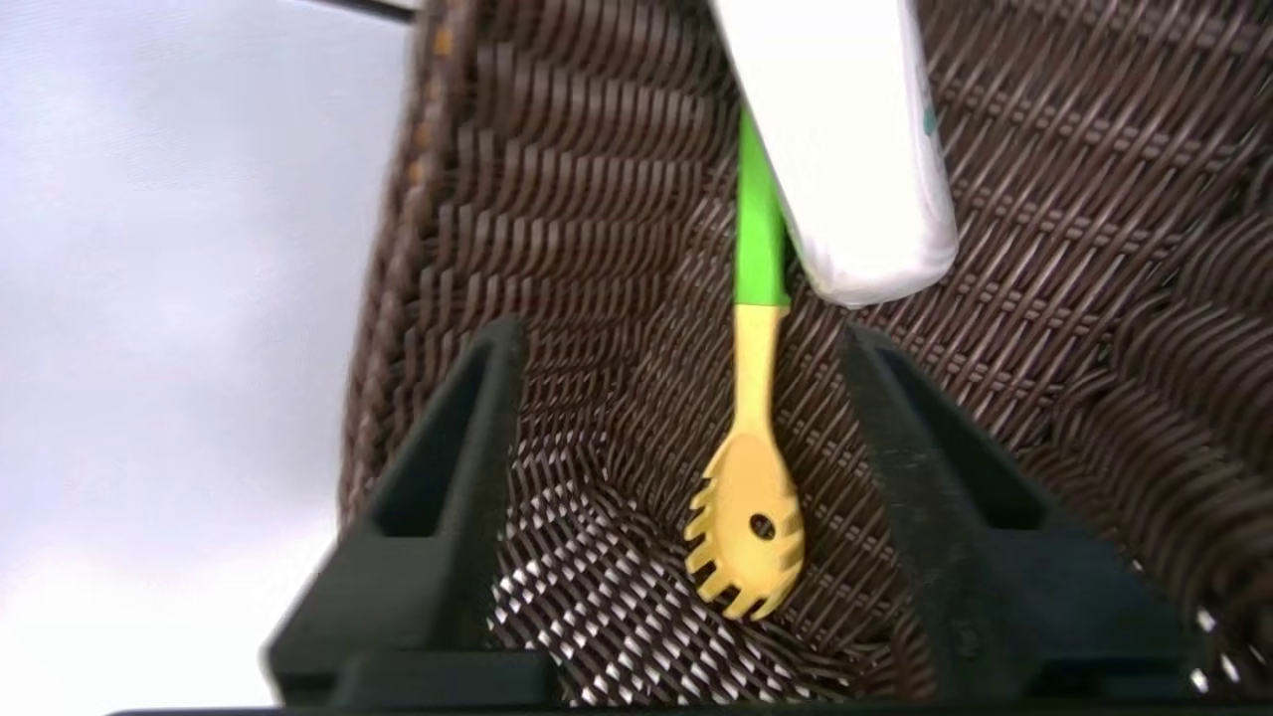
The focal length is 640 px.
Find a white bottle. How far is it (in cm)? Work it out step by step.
Location: (823, 53)
Endpoints: (769, 157), (935, 120)
Apparent span = √((935 - 769)² + (157 - 120)²) = 170 px
Real span ≈ 3.6 cm
Depth = focal length × real span / apparent span = 640 × 3.6 / 170 = 13.6 cm
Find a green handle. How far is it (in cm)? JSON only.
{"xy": [758, 262], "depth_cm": 20.2}
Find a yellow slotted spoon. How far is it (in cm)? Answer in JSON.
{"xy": [749, 525], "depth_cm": 22.1}
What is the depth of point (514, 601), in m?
0.225
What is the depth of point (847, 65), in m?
0.132
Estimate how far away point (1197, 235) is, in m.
0.144
